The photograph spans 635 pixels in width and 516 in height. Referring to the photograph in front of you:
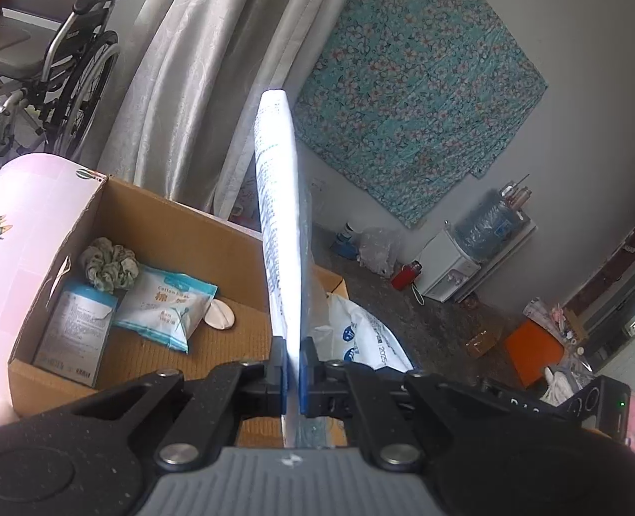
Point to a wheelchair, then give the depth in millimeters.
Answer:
(12, 51), 563 millimeters

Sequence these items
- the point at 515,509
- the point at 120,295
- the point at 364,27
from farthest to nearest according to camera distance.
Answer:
1. the point at 364,27
2. the point at 120,295
3. the point at 515,509

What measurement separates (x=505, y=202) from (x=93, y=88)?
6.526 feet

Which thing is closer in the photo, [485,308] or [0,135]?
[0,135]

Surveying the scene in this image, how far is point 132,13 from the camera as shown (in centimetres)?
102.1

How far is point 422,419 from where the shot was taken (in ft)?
0.250

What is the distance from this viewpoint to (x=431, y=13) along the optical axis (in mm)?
1307

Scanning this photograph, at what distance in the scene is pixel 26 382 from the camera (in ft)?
0.660

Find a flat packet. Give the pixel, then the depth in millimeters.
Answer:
[74,337], 328 millimeters

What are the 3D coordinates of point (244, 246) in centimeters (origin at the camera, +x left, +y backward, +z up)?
(10.2, -51.8, 1.6)

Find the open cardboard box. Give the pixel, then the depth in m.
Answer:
[172,217], 0.462 m

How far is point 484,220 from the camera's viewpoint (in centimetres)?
196.9

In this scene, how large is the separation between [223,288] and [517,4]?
183.5 cm

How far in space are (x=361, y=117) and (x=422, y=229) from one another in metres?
0.826

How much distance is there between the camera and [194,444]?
2.27 inches

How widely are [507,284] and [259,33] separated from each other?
2527 mm

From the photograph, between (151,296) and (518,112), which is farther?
(518,112)

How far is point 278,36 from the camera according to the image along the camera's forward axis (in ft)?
2.417

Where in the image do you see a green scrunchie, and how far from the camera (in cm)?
(109,264), 41.1 cm

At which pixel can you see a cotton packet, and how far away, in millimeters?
[167, 307], 443 millimeters

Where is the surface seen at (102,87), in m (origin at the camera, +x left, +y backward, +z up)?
(0.691, -0.980, 0.558)

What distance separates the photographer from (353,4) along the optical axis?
123.7 cm
